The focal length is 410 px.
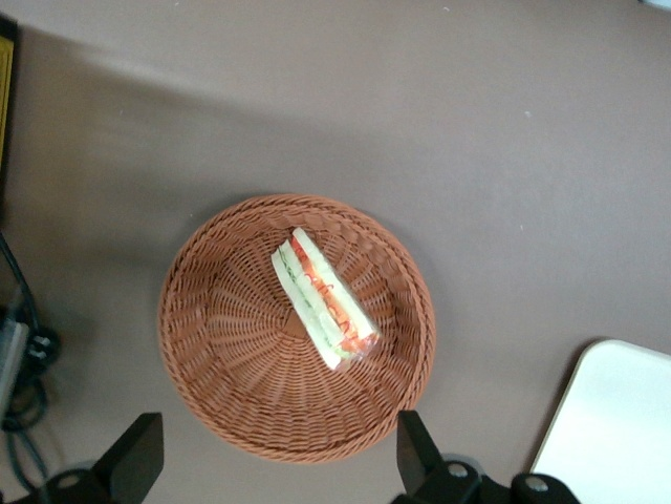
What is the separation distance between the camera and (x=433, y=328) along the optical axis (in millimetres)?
409

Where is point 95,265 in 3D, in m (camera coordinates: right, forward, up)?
(-0.289, 0.482, -0.009)

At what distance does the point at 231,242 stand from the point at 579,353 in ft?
1.35

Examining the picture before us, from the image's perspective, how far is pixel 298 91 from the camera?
1.443 ft

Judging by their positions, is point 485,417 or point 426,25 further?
point 485,417

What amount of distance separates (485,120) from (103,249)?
1.507 feet

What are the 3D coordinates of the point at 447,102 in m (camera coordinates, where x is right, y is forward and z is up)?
(0.116, 0.432, 0.165)

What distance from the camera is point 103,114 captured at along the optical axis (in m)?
0.46

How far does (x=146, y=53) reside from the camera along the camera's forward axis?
443 millimetres

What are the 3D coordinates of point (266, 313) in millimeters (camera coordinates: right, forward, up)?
(-80, 456, -63)

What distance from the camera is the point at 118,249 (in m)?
0.48

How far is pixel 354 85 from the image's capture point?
43.6 centimetres

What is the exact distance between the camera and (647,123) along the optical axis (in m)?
0.42

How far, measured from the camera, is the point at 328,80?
436mm

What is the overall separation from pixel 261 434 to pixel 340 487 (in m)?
0.14

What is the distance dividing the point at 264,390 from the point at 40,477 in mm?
331

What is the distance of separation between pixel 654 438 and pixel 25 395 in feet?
2.49

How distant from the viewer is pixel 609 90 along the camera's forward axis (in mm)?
421

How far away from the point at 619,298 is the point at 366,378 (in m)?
0.30

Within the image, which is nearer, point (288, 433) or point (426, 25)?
point (426, 25)

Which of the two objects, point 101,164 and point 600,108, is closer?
point 600,108

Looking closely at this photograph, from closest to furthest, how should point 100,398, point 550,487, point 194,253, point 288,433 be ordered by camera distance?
point 550,487
point 194,253
point 288,433
point 100,398

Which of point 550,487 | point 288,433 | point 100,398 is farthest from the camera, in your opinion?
point 100,398
